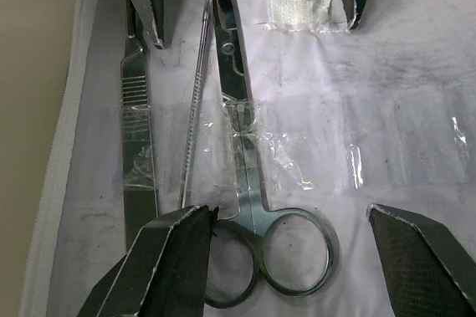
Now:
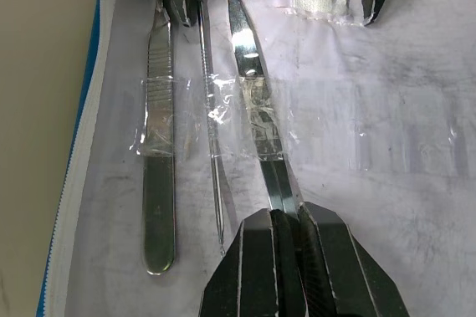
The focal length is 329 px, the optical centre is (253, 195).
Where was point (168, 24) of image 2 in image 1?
[141, 50]
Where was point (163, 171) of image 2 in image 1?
[142, 204]
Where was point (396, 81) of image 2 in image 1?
[389, 85]
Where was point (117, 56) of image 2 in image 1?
[92, 90]
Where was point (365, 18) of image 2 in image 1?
[349, 22]
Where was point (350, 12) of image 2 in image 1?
[333, 19]
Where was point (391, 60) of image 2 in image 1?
[382, 63]
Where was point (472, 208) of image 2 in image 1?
out of view
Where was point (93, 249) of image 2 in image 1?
[71, 293]
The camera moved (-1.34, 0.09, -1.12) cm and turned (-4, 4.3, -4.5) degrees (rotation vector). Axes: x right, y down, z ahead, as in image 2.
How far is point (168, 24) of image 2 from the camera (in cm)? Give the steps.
Same point in image 1: (141, 50)
Lens distortion: small
With the camera's turn undone = (141, 50) rotated by (4, -4.3, 4.5) degrees = (122, 7)
Disparity in x = 122 - 168 = -46 px
Pixels from centre = 122 - 253 = -131 px
Depth = (focal length * move right - pixels from centre * move ahead) / disparity = (329 * (-1.34) - (-131) * (-1.12)) / (-46) = (-440.86 - 146.72) / (-46) = -587.58 / (-46) = 12.8 cm
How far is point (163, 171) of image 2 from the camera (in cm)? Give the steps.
Same point in image 1: (142, 204)
Lens distortion: small
With the camera's turn undone = (142, 204) rotated by (4, -4.3, 4.5) degrees = (114, 171)
Disparity in x = 114 - 163 = -49 px
Pixels from centre = 114 - 253 = -139 px
Depth = (focal length * move right - pixels from centre * move ahead) / disparity = (329 * (-1.34) - (-139) * (-1.12)) / (-49) = (-440.86 - 155.68) / (-49) = -596.54 / (-49) = 12.2 cm
